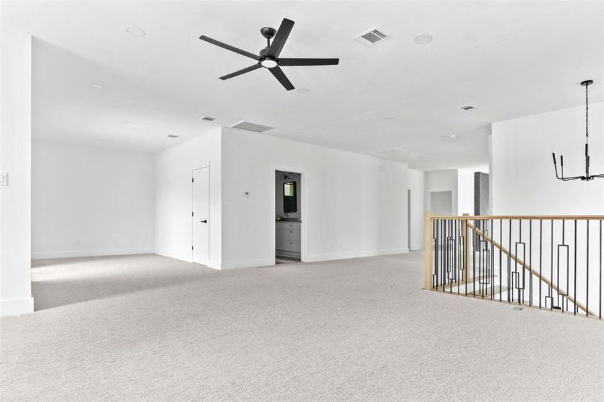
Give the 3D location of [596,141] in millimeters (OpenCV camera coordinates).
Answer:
(4256, -866, 5340)

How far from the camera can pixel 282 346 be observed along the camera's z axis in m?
2.80

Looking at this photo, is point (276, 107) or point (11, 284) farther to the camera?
point (276, 107)

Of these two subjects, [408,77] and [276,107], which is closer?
[408,77]

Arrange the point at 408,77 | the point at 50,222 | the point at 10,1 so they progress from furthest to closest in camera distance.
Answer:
the point at 50,222 > the point at 408,77 > the point at 10,1

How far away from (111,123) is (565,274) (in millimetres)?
7875

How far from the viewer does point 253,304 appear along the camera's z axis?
4113mm

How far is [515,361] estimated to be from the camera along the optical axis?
99.2 inches

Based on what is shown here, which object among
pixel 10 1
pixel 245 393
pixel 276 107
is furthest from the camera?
pixel 276 107

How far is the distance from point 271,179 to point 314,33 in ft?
14.5

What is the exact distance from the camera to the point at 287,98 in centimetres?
527

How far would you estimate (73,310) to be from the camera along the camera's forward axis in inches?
151

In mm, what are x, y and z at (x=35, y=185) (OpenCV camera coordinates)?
(-5846, -331, 8109)

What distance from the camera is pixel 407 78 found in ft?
14.7

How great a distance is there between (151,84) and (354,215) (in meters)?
5.86

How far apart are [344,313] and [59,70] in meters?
4.28

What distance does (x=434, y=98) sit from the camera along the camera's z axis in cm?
522

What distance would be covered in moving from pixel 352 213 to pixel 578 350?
6.56m

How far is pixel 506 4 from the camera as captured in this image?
2949 mm

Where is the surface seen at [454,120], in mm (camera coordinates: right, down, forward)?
(2584, -1372, 6285)

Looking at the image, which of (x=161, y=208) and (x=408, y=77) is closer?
(x=408, y=77)

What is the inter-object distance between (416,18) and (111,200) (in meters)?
8.42

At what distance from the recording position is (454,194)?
40.0ft
